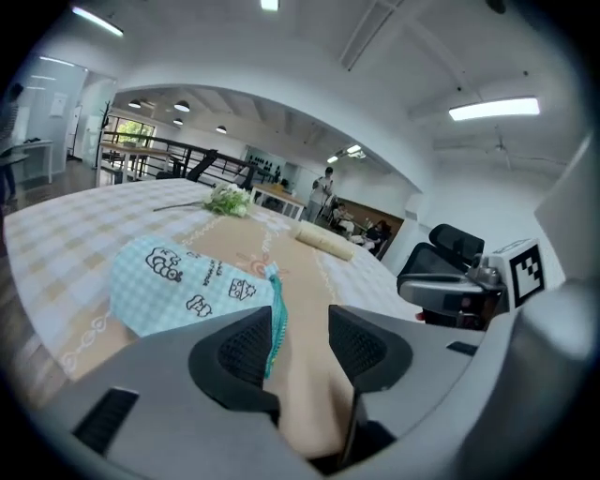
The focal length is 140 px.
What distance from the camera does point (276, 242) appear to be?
0.416m

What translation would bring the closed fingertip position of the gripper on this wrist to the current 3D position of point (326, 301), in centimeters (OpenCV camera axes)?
(4.5, 6.9, 15.1)

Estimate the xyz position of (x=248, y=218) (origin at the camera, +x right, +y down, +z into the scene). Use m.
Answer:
(-0.184, -0.073, 0.497)

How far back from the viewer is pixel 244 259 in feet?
0.906

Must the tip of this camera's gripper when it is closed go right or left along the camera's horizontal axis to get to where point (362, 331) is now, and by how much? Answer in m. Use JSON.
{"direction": "right", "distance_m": 0.023}

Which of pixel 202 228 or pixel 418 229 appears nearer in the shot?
pixel 202 228

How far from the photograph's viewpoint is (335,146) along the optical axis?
4.706m

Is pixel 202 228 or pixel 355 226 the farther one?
pixel 355 226

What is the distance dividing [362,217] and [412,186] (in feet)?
6.437

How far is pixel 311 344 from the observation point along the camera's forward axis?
16.3cm

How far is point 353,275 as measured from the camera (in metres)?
0.431

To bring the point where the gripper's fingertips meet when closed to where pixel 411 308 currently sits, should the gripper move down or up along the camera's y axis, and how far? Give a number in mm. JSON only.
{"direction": "down", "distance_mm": 173}

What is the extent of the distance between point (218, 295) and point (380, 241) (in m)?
3.582

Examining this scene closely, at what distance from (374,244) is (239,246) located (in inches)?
132.27

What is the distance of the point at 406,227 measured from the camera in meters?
3.100

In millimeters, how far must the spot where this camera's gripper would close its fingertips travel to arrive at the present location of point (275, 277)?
146

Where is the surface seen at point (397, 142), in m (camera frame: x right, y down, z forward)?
(2.027, -2.019, 2.260)

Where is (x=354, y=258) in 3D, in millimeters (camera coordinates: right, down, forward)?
(245, 86, 600)

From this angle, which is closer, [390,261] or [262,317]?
[262,317]

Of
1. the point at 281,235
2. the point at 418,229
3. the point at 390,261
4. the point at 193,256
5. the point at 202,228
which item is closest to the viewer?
the point at 193,256

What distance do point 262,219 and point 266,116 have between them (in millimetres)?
5601

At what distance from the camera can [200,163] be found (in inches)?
71.78

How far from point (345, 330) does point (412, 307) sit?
49.4 cm

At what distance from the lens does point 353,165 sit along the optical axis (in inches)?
208.50

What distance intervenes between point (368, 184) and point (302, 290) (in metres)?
5.532

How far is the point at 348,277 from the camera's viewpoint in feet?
1.292

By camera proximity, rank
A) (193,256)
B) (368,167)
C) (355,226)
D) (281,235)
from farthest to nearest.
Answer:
(368,167)
(355,226)
(281,235)
(193,256)
